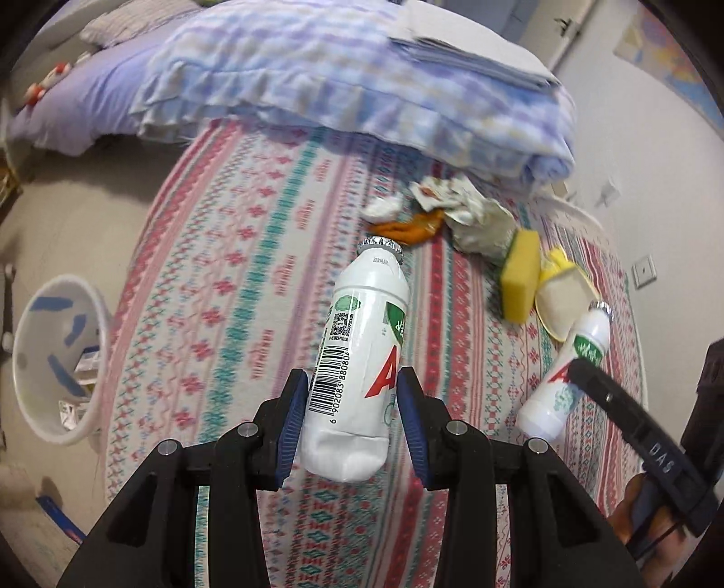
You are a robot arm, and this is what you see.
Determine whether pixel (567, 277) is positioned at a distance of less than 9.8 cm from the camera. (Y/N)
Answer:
N
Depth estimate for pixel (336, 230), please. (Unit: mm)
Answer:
Maybe 264 mm.
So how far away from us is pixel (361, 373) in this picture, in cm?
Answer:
Roughly 10.3 cm.
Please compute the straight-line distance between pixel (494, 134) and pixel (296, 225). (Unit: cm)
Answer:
I'd say 25.2 cm.
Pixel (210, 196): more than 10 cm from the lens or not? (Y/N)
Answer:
Y
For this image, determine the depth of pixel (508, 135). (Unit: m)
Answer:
The depth is 0.251 m.
